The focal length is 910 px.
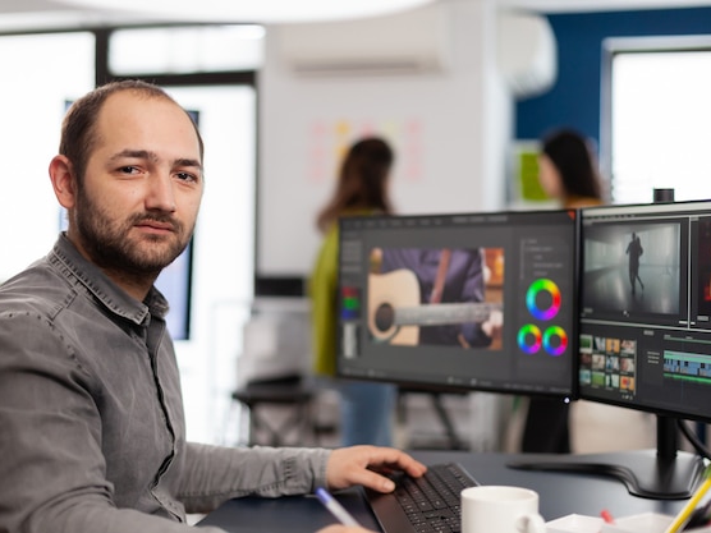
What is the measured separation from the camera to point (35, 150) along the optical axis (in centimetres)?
545

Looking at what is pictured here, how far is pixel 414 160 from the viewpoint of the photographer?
4.66 meters

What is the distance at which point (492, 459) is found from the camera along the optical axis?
170 centimetres

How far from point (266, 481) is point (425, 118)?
3398 millimetres

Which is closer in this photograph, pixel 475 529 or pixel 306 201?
pixel 475 529

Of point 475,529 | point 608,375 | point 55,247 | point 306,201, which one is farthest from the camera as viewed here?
point 306,201

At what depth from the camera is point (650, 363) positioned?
4.76ft

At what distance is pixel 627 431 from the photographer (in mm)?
2872

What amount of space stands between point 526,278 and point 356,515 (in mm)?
565

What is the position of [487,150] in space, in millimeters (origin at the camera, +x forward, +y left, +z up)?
(4654, -681, 598)

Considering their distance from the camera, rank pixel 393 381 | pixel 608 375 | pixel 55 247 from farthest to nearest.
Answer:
pixel 393 381
pixel 608 375
pixel 55 247

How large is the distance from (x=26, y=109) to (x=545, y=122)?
315 centimetres

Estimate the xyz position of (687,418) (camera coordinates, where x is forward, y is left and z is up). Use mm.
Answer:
(1376, -506, -232)

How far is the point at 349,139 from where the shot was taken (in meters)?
4.70

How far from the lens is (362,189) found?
3529mm

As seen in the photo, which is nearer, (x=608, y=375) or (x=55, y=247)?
(x=55, y=247)

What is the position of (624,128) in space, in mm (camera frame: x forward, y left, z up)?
(5523, -1645, 844)

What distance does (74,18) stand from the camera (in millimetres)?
5223

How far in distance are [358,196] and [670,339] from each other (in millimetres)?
2207

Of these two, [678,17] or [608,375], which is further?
[678,17]

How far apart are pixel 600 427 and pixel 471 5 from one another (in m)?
2.52

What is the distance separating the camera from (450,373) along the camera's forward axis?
1.75 m

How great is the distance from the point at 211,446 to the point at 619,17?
15.6ft
